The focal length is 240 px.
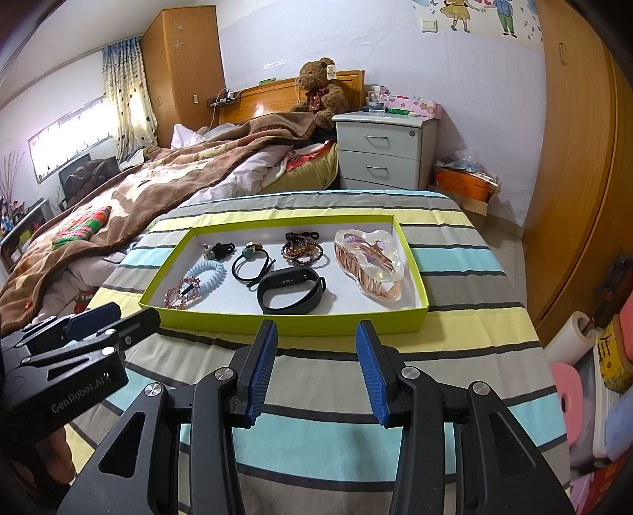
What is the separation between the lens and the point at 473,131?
939 millimetres

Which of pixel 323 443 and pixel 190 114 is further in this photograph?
pixel 190 114

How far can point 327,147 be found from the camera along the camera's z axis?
1.054 metres

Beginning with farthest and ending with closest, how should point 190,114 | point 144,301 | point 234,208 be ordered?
point 190,114
point 234,208
point 144,301

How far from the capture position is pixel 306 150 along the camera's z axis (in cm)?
103.1

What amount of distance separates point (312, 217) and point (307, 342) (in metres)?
0.158

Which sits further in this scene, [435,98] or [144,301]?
[435,98]

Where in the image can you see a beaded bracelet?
[302,250]

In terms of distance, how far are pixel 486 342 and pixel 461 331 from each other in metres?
0.028

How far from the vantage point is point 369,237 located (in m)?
0.243

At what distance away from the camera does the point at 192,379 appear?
0.175 m

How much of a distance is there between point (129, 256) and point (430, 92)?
1.454 metres

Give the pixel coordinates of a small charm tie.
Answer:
[217, 250]

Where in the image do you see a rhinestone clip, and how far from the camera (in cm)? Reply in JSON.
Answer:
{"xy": [182, 292], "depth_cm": 23.9}

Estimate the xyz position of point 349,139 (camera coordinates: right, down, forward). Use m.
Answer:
(0.152, -0.553, 0.958)

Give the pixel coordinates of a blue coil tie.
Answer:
(207,275)

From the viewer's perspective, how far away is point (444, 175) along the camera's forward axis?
3.280ft

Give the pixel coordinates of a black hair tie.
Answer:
(251, 266)

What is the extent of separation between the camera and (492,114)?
81.6cm

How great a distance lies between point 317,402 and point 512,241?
56.63 inches

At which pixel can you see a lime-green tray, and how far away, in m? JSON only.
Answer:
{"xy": [292, 323], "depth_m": 0.188}

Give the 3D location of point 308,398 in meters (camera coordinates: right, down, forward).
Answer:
(-0.005, 0.097, 0.160)

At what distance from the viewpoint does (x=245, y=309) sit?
23.0cm
